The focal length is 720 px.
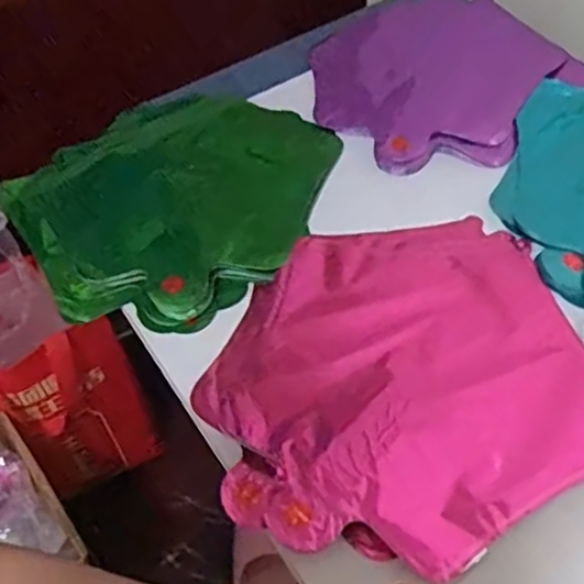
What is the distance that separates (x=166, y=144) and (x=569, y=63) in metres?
0.380

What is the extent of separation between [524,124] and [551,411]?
0.901ft

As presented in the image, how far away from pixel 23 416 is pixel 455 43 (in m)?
0.748

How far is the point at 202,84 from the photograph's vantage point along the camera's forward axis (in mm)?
694

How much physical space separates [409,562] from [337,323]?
16.1cm

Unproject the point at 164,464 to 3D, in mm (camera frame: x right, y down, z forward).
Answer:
(-214, 289, 1203)

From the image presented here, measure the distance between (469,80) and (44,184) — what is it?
0.393 m

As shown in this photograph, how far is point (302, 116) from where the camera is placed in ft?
2.165

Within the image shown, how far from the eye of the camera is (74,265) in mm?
549

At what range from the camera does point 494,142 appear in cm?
61.5

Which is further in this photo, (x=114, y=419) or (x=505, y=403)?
(x=114, y=419)

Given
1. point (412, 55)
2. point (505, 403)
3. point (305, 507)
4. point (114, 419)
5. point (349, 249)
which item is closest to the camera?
point (305, 507)

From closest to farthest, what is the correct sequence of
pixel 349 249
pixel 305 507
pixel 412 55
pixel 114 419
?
pixel 305 507 → pixel 349 249 → pixel 412 55 → pixel 114 419

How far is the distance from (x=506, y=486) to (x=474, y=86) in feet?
1.255

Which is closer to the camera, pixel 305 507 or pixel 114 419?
pixel 305 507

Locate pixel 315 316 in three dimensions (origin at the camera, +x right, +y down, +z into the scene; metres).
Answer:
(0.016, 0.017, 0.503)

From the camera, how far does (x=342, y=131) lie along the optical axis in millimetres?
635

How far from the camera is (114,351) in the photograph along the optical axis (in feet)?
3.293

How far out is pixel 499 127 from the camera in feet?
2.047

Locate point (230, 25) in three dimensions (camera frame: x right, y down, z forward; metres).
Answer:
(-0.094, -0.407, 1.086)

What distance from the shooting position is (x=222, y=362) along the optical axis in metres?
0.490

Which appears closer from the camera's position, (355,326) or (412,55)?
(355,326)

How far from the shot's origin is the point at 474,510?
0.417 meters
